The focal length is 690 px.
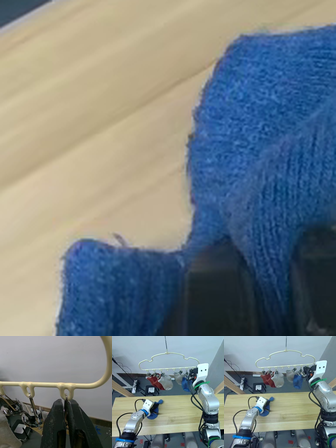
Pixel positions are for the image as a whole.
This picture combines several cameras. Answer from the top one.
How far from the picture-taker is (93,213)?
0.14 metres

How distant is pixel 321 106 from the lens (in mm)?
104

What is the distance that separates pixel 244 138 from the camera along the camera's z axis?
11.3cm

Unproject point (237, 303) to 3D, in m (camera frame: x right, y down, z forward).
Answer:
(0.008, 0.016, 0.079)

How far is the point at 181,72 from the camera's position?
16.4 centimetres

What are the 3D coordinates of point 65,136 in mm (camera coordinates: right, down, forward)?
(-21, -7, 155)

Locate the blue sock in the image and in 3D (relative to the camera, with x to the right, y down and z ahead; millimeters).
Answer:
[335, 140], at (24, -4, 96)

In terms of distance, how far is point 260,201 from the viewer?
0.09 meters

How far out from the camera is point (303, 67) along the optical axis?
0.12 m

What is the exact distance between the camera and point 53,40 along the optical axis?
0.558 feet

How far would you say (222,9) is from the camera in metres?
0.17
